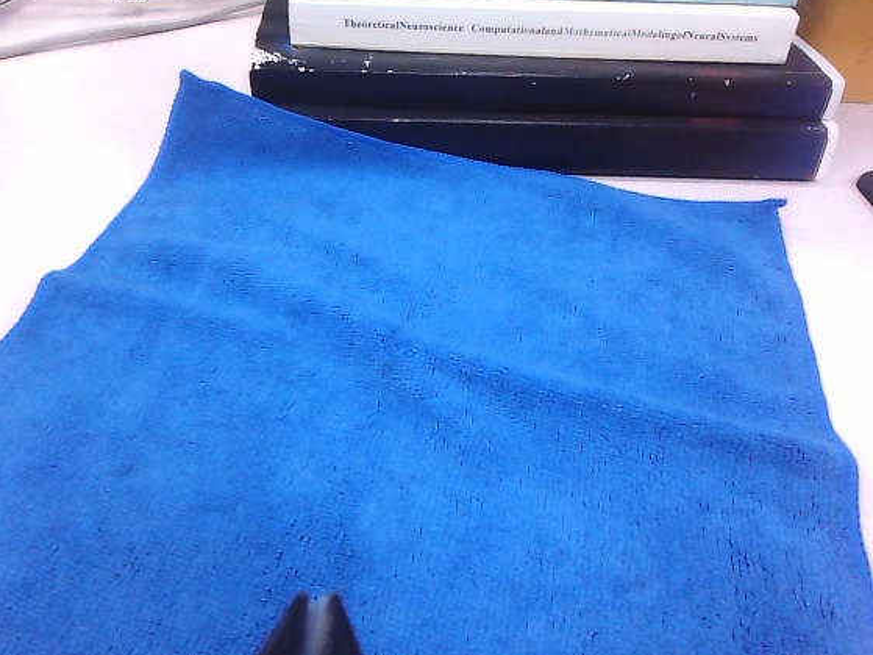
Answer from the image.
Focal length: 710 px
the rag at pixel (406, 424) left or right of hand	right
the rag at pixel (406, 424) forward offset from the fingertips along the tool axis	5.2 inches
